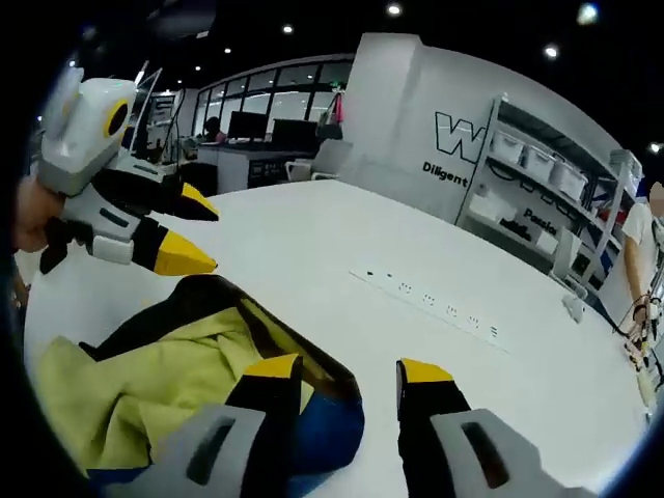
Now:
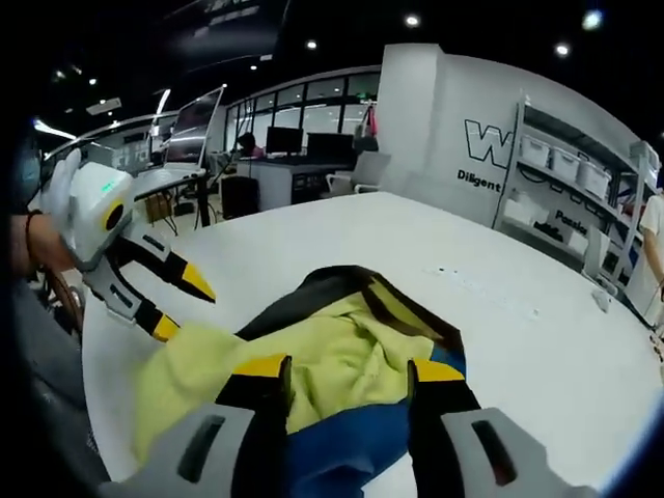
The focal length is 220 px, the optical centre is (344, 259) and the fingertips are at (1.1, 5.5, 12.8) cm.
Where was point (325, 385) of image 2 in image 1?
[160, 426]
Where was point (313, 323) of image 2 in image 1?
[160, 349]
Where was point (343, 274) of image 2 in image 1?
[210, 286]
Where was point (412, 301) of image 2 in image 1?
[292, 327]
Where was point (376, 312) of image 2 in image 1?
[255, 335]
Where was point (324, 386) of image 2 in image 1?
[157, 427]
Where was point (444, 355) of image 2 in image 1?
[329, 404]
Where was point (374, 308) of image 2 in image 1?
[253, 329]
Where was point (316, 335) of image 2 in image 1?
[166, 364]
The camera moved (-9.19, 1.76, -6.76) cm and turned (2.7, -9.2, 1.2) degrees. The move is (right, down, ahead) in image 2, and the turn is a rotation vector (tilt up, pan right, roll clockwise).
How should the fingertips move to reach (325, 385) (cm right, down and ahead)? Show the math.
Same point in image 1: (160, 426)
Lens distortion: too large to triangulate
Depth by eye ≈ 15.1 cm
Right of the camera ≈ -1.5 cm
Down from the camera ≈ 9.8 cm
Offset = (right, down, depth) − fingertips = (-1.5, 9.8, 15.1) − (1.1, 5.5, 12.8) = (-2.6, 4.3, 2.3) cm
Between the fingers? no
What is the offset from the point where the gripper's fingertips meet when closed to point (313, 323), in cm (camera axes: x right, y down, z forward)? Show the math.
Same point in image 1: (160, 349)
Lens distortion: too large to triangulate
Depth by eye ≈ 19.6 cm
Right of the camera ≈ -2.9 cm
Down from the camera ≈ 5.9 cm
Offset = (right, down, depth) − fingertips = (-2.9, 5.9, 19.6) − (1.1, 5.5, 12.8) = (-4.0, 0.4, 6.8) cm
Between the fingers? no
